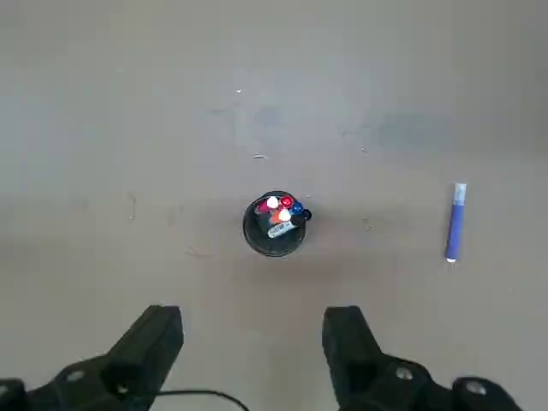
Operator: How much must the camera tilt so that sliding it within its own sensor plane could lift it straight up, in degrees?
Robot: 81 deg
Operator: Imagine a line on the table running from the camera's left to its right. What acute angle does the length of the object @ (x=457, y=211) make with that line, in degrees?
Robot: 88 deg
